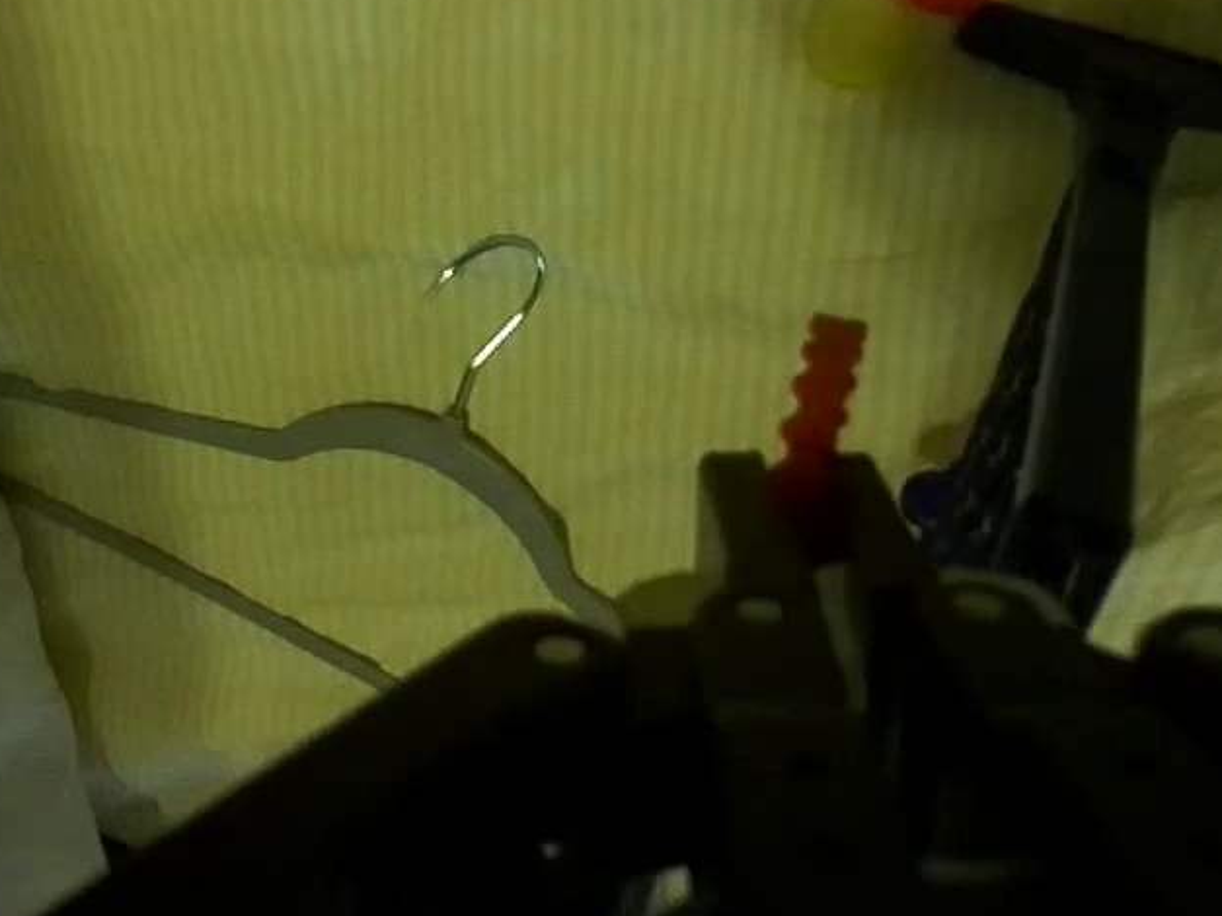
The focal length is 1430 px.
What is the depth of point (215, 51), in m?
0.483
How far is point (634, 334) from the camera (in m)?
0.494
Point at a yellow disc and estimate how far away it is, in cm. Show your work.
Pixel: (856, 32)
Endpoints: (801, 38), (913, 38)
Apparent size = 913 - 801 = 112 px
Physical size: about 3.2 cm
Distance from the camera = focal length * physical size / apparent size = 1430 * 3.2 / 112 = 40.9 cm
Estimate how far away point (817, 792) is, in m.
0.095
